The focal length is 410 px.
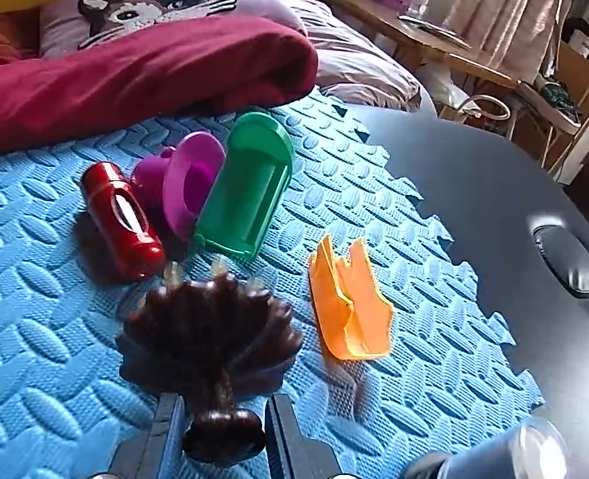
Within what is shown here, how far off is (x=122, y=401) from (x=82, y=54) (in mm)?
280

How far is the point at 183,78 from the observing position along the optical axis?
0.888 feet

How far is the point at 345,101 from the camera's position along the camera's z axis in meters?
0.51

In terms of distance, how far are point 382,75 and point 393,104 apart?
0.05 metres

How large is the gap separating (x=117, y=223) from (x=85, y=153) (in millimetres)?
94

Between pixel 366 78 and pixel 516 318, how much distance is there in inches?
15.09

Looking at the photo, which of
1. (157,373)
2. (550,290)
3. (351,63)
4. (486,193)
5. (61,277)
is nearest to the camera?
(157,373)

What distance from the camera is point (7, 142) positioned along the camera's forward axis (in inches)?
8.59

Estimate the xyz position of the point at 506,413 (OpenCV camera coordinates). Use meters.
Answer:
(0.133, 0.097, 0.210)

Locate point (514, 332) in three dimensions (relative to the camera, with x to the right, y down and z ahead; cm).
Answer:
(16.7, 6.2, 27.3)

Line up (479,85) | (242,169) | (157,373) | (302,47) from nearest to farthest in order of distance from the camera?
(157,373) < (242,169) < (302,47) < (479,85)

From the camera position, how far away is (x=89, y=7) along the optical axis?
21.78 inches

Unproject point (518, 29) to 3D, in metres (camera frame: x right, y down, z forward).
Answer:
(0.948, -0.874, 1.356)

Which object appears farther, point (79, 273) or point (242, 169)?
point (242, 169)

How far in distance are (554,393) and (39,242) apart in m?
0.35

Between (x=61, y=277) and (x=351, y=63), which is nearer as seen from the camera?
(x=61, y=277)

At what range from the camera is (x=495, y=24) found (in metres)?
1.34

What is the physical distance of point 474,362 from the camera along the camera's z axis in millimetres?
228

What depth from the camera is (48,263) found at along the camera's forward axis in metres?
0.18

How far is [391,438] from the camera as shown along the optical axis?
0.17 meters

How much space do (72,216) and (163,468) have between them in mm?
171

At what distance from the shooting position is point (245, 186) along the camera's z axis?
0.678ft
